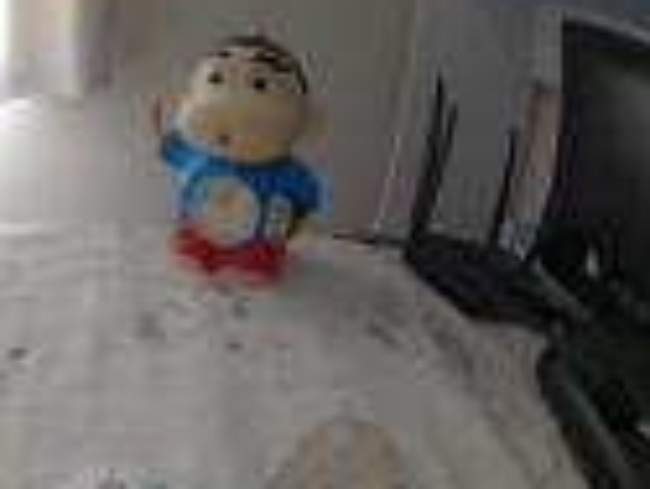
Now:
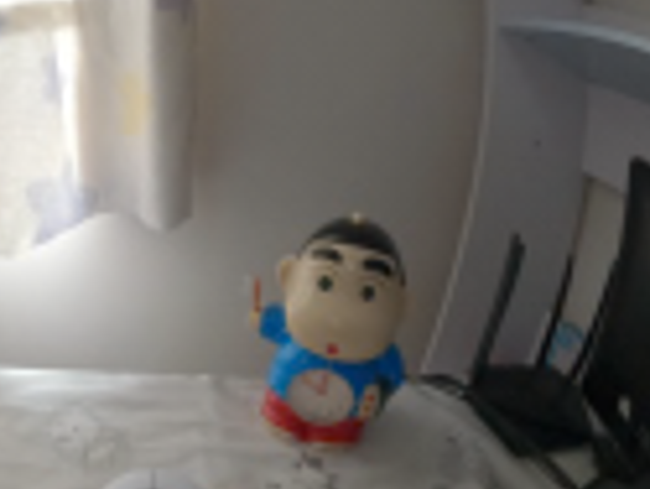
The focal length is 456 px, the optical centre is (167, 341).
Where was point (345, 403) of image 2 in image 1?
[251, 218]
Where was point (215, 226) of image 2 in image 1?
[139, 105]
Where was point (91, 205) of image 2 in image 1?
[17, 87]
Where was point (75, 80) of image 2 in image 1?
out of view
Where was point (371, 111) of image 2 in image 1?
out of view
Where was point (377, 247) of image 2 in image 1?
[272, 50]
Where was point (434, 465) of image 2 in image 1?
[367, 306]
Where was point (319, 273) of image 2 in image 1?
[210, 71]
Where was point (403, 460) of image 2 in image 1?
[329, 297]
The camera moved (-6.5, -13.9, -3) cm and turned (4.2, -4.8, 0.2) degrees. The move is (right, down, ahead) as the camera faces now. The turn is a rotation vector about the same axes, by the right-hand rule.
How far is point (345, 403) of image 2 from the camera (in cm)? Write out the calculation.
Same point in image 1: (251, 218)
Lens distortion: too large to triangulate
Estimated depth: about 40.6 cm
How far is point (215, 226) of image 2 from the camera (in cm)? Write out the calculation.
Same point in image 1: (139, 105)
Lens distortion: too large to triangulate
Estimated depth: about 69.6 cm
